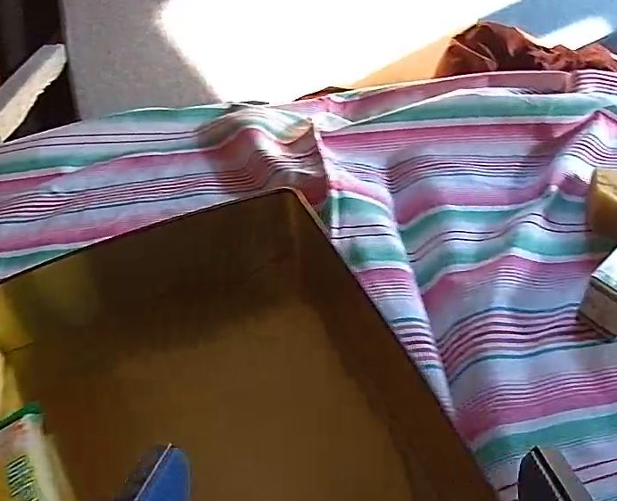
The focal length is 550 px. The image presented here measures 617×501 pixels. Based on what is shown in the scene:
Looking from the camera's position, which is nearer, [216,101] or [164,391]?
[164,391]

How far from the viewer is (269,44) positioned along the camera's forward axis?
37.14 inches

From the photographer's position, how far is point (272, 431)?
0.838 feet

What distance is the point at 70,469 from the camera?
24.6cm

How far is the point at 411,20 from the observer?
3.019 feet

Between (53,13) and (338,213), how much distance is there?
911 millimetres

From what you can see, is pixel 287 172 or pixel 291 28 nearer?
pixel 287 172

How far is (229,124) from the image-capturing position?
18.87 inches

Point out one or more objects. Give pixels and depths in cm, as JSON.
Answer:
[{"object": "cracker pack", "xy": [12, 496], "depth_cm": 21.1}, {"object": "tin", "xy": [213, 393], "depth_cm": 27.6}]

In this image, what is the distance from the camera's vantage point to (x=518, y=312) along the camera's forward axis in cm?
29.5

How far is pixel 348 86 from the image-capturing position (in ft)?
3.242

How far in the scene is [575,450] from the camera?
0.225 metres

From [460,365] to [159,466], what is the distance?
208mm

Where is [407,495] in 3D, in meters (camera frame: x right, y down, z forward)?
(0.043, 0.108, 0.222)

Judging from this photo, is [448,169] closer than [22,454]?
No

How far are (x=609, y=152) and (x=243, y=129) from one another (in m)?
0.328

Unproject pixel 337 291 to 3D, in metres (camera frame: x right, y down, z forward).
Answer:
(0.015, 0.022, 0.286)

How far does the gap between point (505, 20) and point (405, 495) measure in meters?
0.929
